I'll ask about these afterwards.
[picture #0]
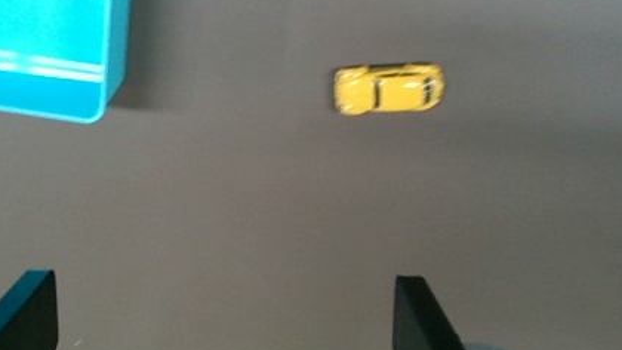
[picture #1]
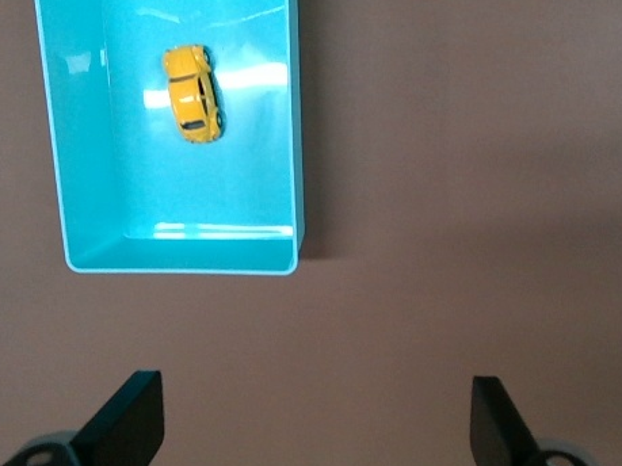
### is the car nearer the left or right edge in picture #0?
Right.

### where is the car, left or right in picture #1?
Left.

